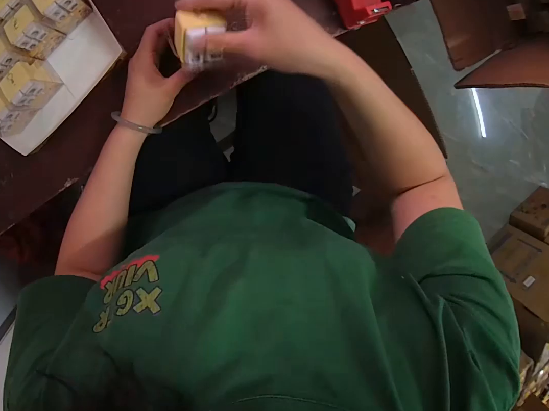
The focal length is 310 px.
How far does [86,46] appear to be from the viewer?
325 mm

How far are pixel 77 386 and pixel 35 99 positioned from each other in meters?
0.345

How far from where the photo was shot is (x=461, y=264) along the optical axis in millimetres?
243

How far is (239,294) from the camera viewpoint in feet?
0.750

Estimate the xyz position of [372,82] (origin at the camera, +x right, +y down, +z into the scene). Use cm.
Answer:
(9.3, -10.9, 26.4)

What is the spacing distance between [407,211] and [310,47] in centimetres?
20.5

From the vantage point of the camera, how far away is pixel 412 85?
63.0cm

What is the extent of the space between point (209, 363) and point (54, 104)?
38.5 centimetres

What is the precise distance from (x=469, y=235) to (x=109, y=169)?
403 mm

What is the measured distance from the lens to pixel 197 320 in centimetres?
21.2

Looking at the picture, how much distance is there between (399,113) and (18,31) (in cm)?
44.3

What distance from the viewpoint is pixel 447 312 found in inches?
7.96

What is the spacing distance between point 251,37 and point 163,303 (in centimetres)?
22.4

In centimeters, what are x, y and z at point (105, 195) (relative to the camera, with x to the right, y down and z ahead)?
(-20.1, -0.8, 33.7)

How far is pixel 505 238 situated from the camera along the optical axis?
4.235 ft

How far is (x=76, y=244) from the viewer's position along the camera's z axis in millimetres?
336

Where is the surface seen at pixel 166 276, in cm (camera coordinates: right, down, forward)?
(-8.5, 5.9, 23.9)

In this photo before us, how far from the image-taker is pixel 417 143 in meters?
0.311
